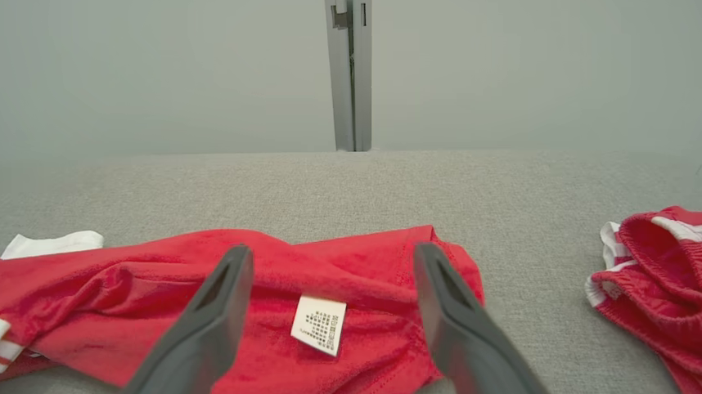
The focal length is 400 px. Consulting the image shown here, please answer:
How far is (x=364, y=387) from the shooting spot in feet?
0.69

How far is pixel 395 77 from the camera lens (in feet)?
2.48

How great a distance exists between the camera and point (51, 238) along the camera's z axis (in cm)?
36.4

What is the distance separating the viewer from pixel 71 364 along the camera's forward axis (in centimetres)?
21.8

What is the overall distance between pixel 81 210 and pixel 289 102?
1.540ft

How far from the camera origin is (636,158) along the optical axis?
48.9cm

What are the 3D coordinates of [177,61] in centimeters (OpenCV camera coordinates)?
(-33.5, -26.2, 77.2)

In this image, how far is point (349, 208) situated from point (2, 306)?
27.2 cm

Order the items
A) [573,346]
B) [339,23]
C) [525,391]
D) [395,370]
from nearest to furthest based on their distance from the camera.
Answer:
[525,391] < [395,370] < [573,346] < [339,23]

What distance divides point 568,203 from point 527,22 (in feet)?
1.39

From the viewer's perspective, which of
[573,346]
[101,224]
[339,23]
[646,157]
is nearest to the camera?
[573,346]

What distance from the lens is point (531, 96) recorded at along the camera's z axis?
2.441 feet

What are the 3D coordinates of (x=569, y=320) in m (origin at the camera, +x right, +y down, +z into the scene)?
(0.141, 0.080, 0.267)

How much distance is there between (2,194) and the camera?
0.46 meters

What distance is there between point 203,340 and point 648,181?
0.49 meters

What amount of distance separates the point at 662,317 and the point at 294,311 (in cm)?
20.1

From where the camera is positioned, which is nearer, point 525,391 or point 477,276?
point 525,391

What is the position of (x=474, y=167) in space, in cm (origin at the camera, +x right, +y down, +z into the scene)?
(13.8, -3.3, 46.9)

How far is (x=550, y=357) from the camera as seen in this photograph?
0.24 m

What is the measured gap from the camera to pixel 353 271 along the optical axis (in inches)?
10.96

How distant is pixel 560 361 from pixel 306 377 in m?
0.15

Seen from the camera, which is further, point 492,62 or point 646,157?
point 492,62

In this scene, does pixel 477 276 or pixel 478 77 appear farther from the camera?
pixel 478 77
